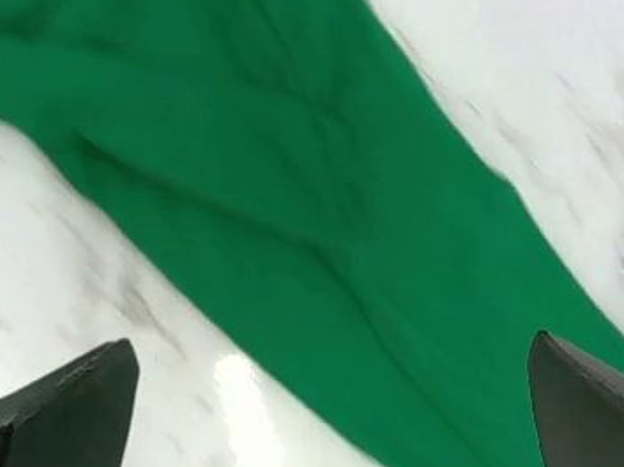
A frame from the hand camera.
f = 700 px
(1) I need to line up with the green cloth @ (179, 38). How far sideways (centimeters)?
Solution: left: 7.5cm
(2) How far away along the pointing direction is the green cloth from the gripper fingertips (centimeters)?
Solution: 22.0cm
